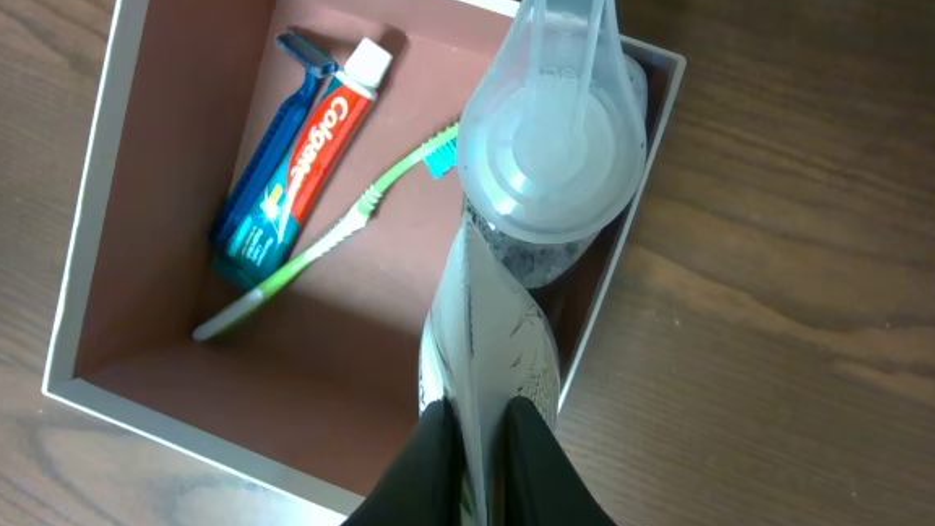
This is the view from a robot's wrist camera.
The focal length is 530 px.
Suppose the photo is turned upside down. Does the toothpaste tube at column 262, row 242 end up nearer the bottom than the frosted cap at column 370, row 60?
no
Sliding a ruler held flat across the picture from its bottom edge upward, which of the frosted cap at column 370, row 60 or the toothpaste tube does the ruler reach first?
the toothpaste tube
